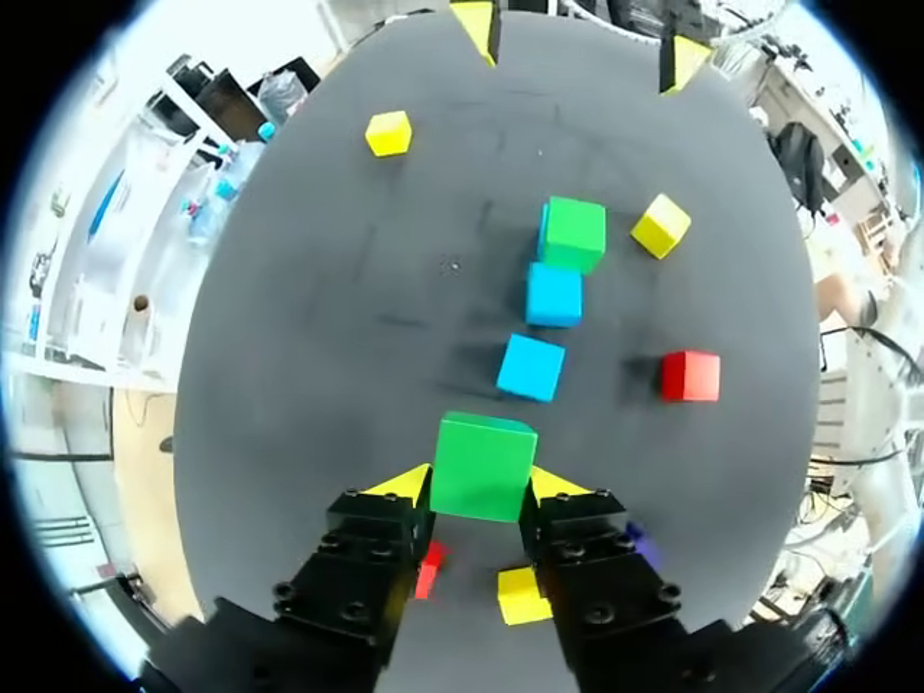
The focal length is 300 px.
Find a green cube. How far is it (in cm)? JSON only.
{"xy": [482, 462], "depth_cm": 8.8}
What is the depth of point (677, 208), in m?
0.164
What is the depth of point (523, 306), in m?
0.194
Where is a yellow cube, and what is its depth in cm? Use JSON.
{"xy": [661, 224], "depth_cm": 16.3}
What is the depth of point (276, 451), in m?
0.193
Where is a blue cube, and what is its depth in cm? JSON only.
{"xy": [534, 361], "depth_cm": 15.8}
